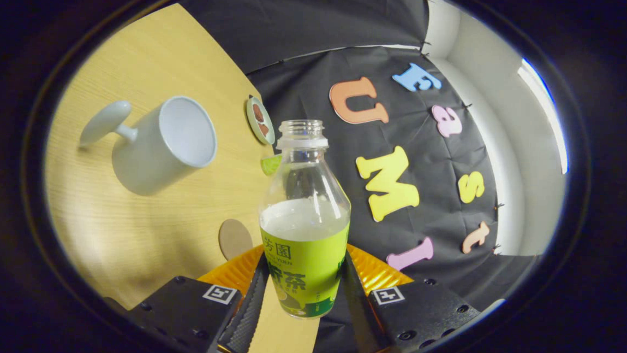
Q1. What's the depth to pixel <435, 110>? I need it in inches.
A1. 32.2 in

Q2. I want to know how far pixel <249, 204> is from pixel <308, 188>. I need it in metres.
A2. 0.379 m

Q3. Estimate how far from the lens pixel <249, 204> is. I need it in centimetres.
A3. 43.5 cm

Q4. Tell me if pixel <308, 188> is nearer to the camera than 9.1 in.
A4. Yep

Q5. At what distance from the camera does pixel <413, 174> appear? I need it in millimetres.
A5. 788 mm

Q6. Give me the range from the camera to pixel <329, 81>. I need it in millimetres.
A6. 825 mm

